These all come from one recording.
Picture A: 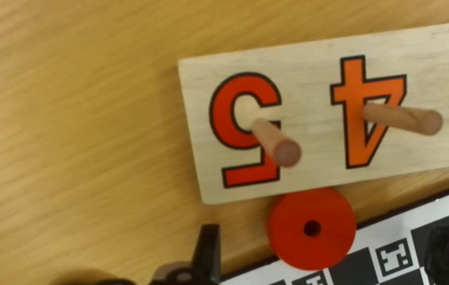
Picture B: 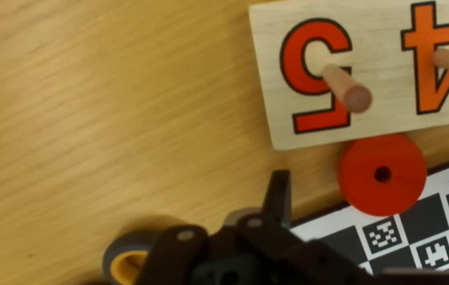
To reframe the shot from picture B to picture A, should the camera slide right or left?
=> Right
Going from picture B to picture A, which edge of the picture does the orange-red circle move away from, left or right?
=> Right
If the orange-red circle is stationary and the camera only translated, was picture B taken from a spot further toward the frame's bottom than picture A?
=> Yes
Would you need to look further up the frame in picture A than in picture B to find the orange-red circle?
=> No
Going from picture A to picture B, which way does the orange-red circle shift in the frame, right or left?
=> Right
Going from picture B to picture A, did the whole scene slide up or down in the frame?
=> Down
